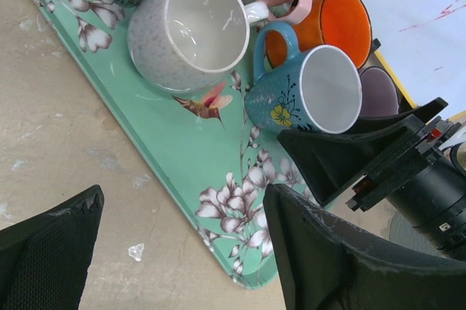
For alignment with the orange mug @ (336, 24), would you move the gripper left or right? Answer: Right, that's it.
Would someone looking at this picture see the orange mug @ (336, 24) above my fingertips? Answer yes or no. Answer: Yes.
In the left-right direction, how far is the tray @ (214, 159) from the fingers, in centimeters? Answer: 1.6 centimeters right.
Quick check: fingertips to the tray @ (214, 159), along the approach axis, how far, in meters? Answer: 0.138 meters more.
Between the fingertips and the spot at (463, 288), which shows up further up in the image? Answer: In the image, the fingertips appear further up.
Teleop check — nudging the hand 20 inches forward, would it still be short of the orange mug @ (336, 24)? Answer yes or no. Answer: no
